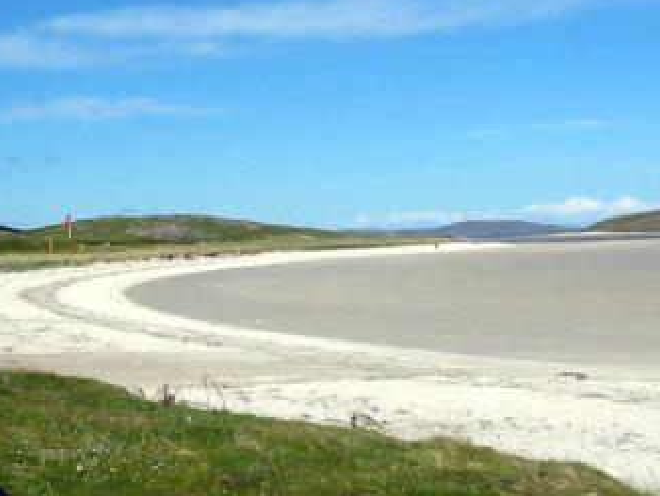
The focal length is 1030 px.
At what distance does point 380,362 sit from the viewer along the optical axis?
88.9 ft

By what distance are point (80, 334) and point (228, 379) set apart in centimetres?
1284

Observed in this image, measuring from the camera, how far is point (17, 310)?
1771 inches

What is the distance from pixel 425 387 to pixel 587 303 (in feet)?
85.6

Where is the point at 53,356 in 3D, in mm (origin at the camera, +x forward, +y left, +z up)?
(27918, 7577, -2999)

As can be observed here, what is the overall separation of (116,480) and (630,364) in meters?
19.5

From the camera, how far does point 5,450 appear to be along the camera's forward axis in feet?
34.8

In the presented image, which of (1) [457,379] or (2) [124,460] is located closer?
(2) [124,460]

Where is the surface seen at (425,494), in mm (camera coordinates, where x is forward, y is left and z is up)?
(9787, -870, -2282)

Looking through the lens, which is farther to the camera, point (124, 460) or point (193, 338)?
point (193, 338)

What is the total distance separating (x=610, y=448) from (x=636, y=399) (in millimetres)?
5262

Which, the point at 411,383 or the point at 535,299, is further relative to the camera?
the point at 535,299

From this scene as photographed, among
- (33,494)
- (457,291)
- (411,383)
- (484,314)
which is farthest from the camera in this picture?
(457,291)

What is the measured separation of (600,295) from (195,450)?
42.9 m

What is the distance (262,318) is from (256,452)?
30105 millimetres

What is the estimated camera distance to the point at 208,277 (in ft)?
241

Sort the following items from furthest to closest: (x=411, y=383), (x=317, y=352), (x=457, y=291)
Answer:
(x=457, y=291)
(x=317, y=352)
(x=411, y=383)

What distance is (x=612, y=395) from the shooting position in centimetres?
2158

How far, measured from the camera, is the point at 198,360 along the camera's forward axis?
27.4 m

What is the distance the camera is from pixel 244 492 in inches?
379

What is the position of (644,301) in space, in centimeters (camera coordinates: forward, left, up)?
(4729, -1382, -235)

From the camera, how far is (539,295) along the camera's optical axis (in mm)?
52670

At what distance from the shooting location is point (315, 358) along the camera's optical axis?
92.0 feet
